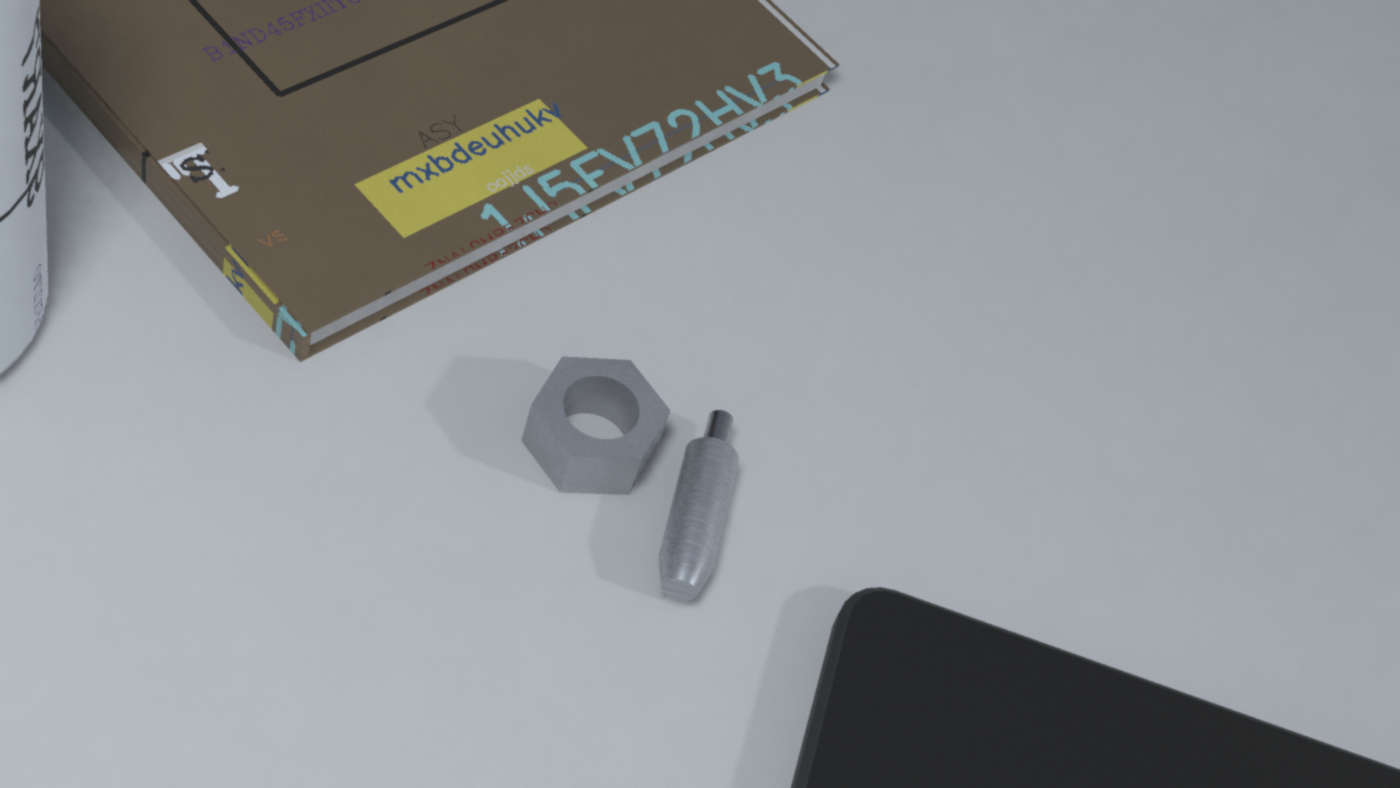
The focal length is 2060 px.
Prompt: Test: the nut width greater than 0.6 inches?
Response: yep

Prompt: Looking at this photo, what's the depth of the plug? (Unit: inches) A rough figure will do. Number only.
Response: 17

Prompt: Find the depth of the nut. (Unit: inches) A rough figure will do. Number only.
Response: 17

